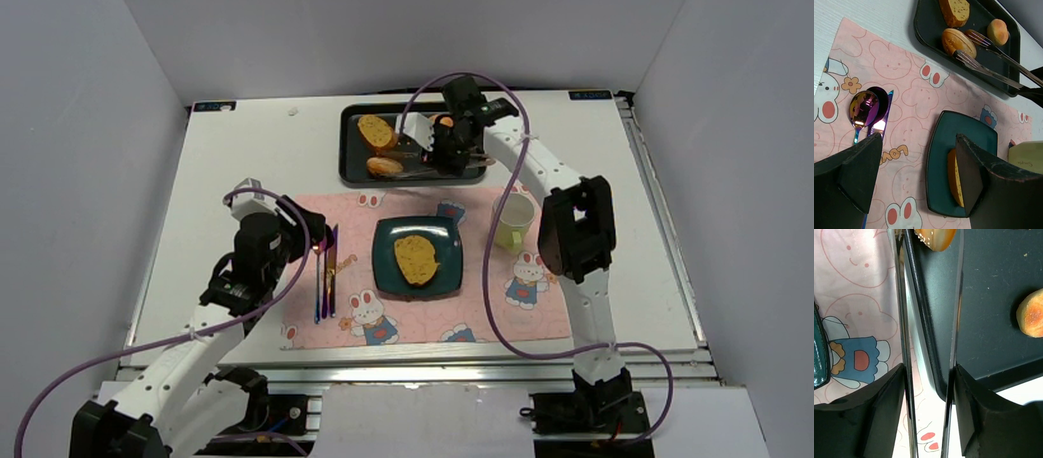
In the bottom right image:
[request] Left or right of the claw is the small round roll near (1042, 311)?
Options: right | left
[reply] right
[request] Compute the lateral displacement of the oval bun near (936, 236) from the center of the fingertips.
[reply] right 5 mm
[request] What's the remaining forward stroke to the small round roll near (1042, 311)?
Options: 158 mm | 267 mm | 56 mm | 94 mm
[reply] 94 mm
